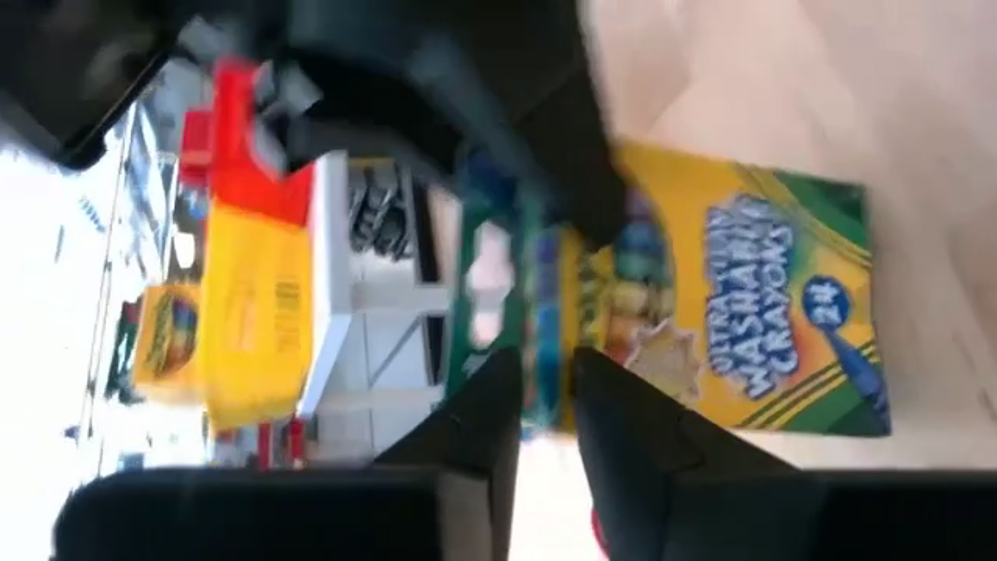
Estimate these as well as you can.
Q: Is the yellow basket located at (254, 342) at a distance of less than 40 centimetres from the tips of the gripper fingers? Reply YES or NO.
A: YES.
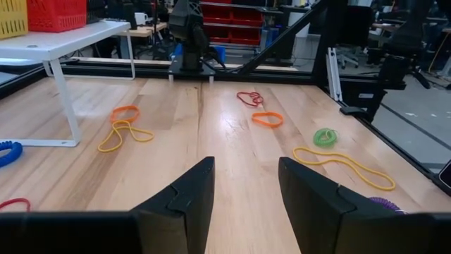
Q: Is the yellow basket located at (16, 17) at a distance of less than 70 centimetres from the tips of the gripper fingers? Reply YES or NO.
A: YES.
